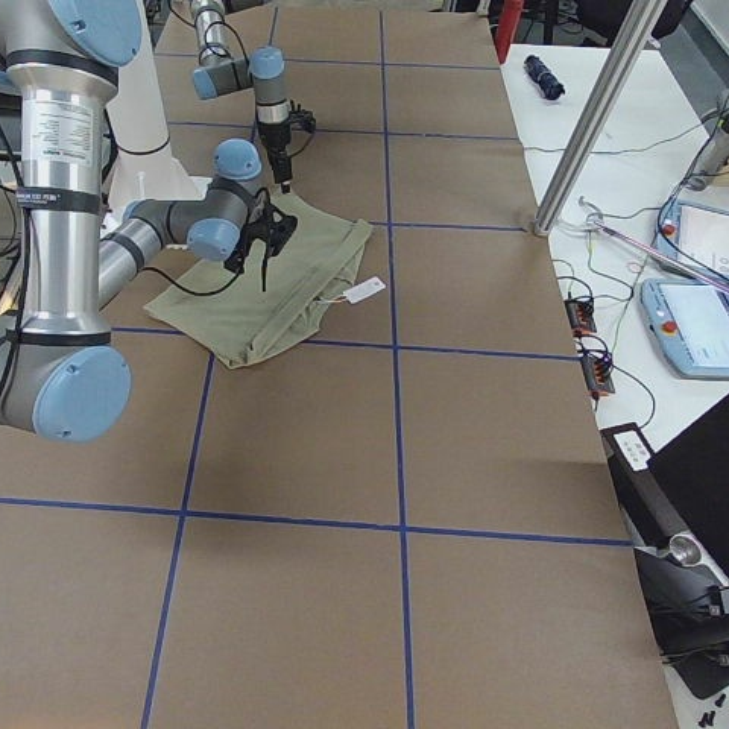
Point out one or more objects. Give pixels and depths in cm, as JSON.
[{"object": "aluminium frame post", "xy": [641, 23], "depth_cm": 101.3}, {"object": "metal cane rod", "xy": [673, 258], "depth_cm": 147.7}, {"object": "white paper hang tag", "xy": [365, 289], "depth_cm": 132.8}, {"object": "dark blue folded cloth", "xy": [538, 72], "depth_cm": 202.8}]
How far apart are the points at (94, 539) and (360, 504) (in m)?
0.478
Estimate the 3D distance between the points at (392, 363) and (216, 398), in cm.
38.4
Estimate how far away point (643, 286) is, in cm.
145.1
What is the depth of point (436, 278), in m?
1.350
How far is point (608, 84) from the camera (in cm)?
110.8
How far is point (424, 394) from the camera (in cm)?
116.4
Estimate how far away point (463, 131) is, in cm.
170.4
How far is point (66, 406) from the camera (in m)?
0.607
